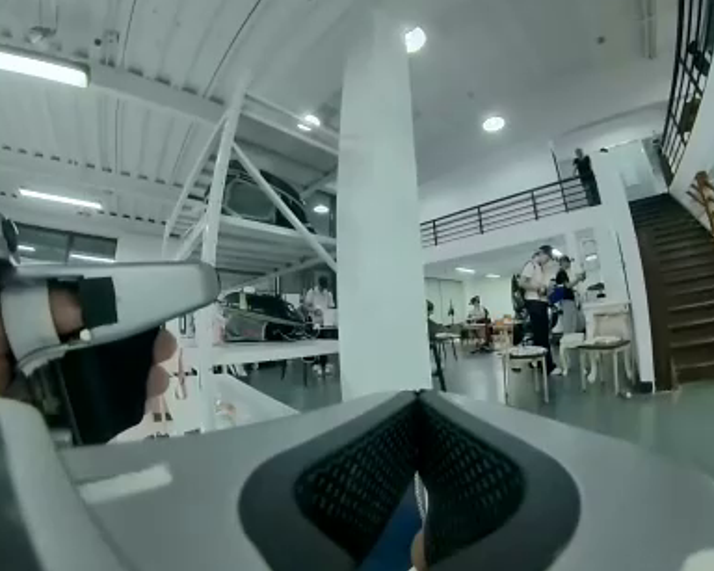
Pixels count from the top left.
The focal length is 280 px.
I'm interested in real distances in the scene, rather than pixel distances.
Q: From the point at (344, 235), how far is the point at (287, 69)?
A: 171.6 centimeters
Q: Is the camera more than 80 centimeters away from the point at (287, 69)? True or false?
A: true
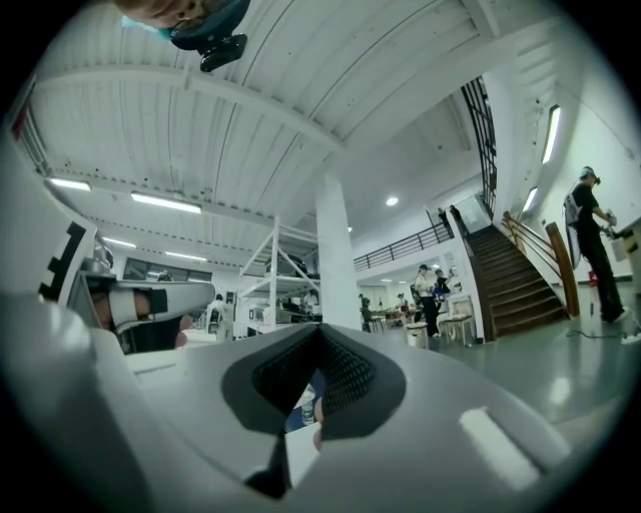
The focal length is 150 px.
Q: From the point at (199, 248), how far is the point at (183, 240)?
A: 55.9 centimeters
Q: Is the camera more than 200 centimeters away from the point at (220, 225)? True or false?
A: true
